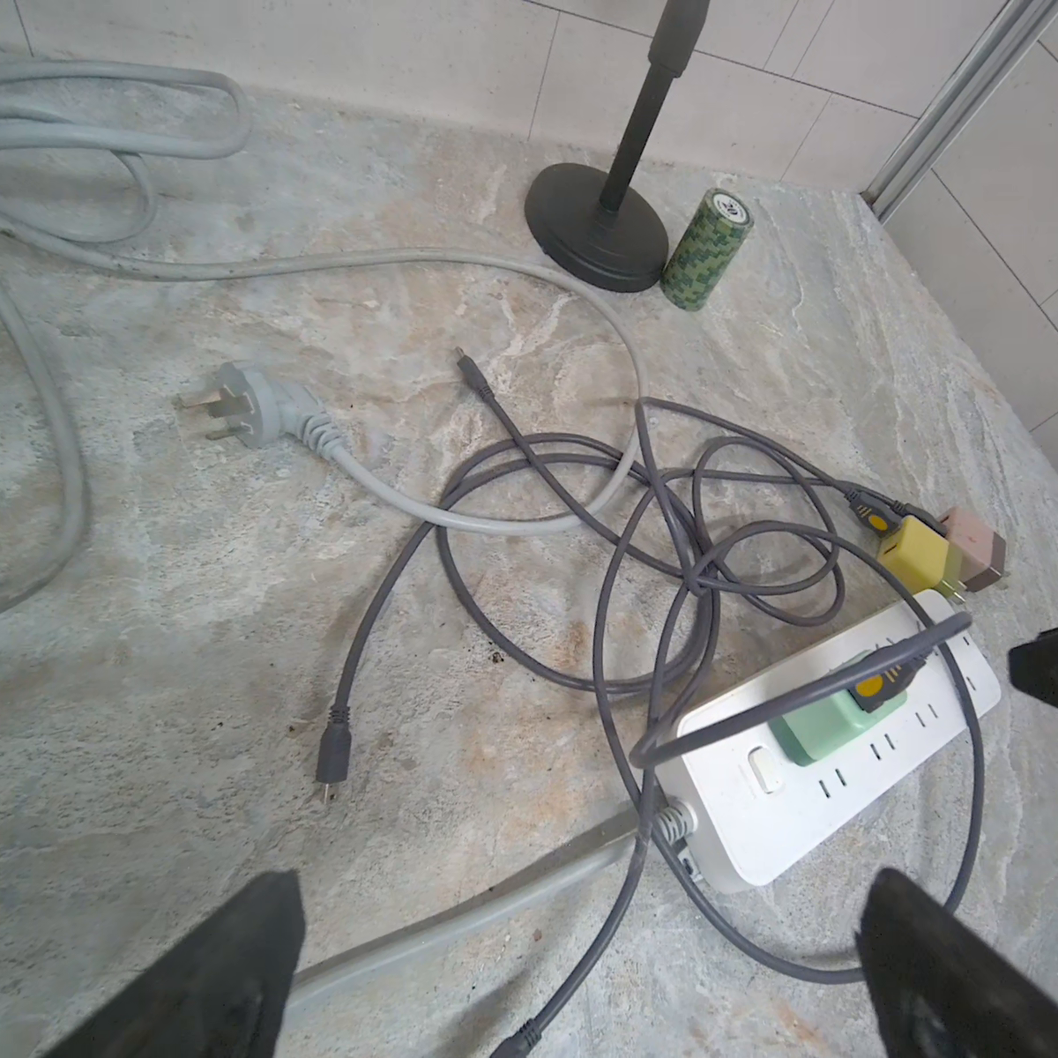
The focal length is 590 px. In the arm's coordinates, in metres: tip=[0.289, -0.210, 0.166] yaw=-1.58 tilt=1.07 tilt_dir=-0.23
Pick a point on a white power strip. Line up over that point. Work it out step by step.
White power strip: pixel (765, 806)
Going straight down, the gripper lands at: (428, 923)
Gap right in the image ≈ 0.135 m
Gap up in the image ≈ 0.041 m
Image right, in the arm's axes = (cos(yaw), sin(yaw)) = (cos(-1.58), sin(-1.58)) = (-0.009, -1.000)
Image up, in the arm's axes = (-sin(yaw), cos(yaw)) = (1.000, -0.009)
Move = gap right × image right + gap up × image up = 0.135 × (-0.009, -1.000) + 0.041 × (1.000, -0.009) = (0.040, -0.135) m
New position = tip + move = (0.289, -0.210) + (0.040, -0.135) = (0.329, -0.345) m
Length of the move = √(0.040² + (-0.135)²) = 0.141 m
Lined up to begin with (within 0.02 m)? 0.141 ≥ 0.02, so no
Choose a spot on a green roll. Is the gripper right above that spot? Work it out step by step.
Green roll: pixel (718, 229)
Going straight down, the gripper lands at: (428, 923)
Gap right in the image ≈ 0.134 m
Gap up in the image ≈ 0.377 m
Image right, in the arm's axes = (cos(yaw), sin(yaw)) = (cos(-1.58), sin(-1.58)) = (-0.009, -1.000)
Image up, in the arm's axes = (-sin(yaw), cos(yaw)) = (1.000, -0.009)
Move = gap right × image right + gap up × image up = 0.134 × (-0.009, -1.000) + 0.377 × (1.000, -0.009) = (0.376, -0.137) m
New position = tip + move = (0.289, -0.210) + (0.376, -0.137) = (0.665, -0.347) m
Length of the move = √(0.376² + (-0.137)²) = 0.400 m
Lined up (within 0.02 m)? 0.400 ≥ 0.02, so no
